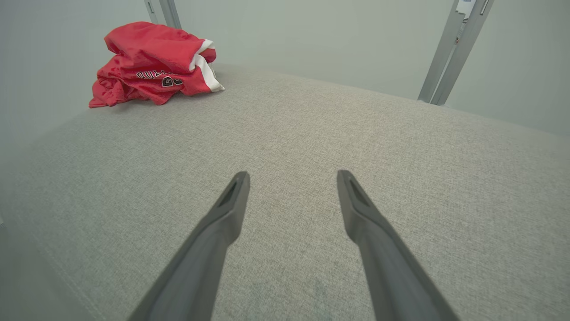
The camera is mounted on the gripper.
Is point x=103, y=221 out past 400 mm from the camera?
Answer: no
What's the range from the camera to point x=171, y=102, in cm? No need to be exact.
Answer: 39 cm
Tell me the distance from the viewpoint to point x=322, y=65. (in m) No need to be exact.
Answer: 0.73 m
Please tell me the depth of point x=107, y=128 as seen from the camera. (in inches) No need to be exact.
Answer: 13 in
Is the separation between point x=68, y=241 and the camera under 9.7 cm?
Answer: no
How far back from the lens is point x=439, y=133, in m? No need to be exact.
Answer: 0.30 m
